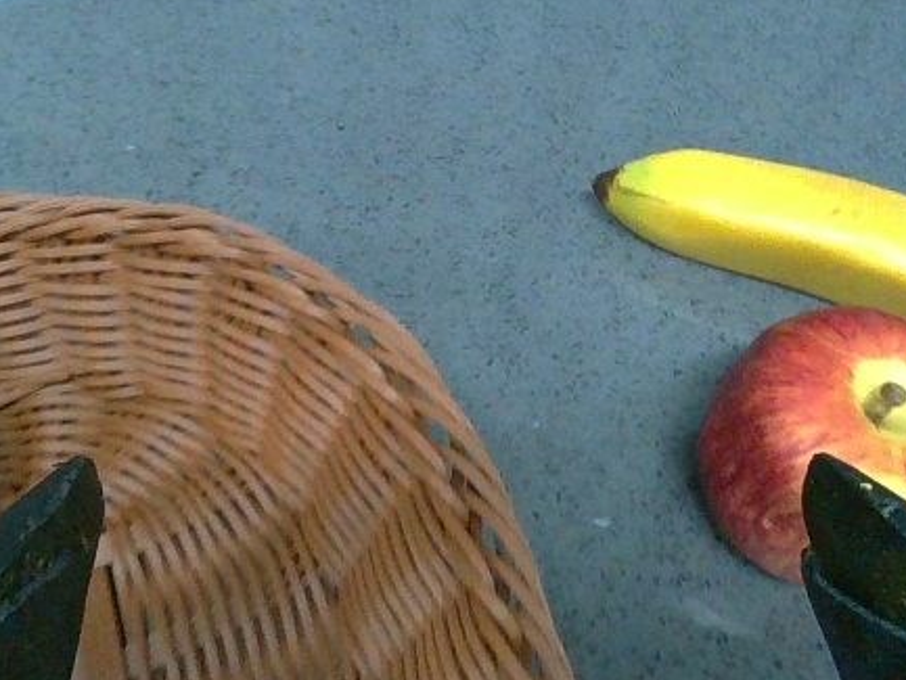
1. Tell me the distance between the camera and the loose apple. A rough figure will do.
20 centimeters
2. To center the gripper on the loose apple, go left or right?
Right
